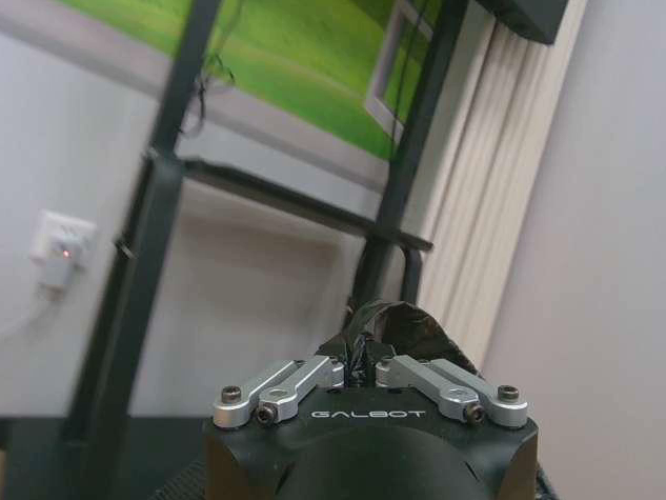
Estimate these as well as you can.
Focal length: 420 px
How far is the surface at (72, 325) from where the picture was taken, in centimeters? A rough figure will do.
77 centimeters
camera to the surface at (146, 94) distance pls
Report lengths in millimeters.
777 millimeters
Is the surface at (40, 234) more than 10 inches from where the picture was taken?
Yes
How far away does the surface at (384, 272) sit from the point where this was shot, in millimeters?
1019 millimeters
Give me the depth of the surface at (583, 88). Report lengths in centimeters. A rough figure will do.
118 centimeters
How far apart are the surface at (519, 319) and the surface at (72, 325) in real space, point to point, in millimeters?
1103 millimeters
